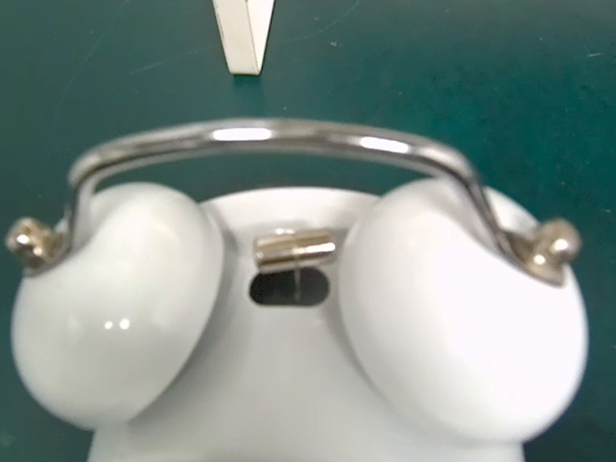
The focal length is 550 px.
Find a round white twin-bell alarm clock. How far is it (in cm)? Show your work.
Pixel: (311, 355)
Edges: (11, 331), (583, 372)
Size in pixels = sqrt((583 - 11)^2 + (372 - 331)^2) = 573 px
Physical size: about 8.7 cm
Depth = focal length * physical size / size in pixels = 550 * 8.7 / 573 = 8.4 cm
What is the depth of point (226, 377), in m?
0.087
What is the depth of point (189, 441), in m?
0.085
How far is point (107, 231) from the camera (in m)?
0.087
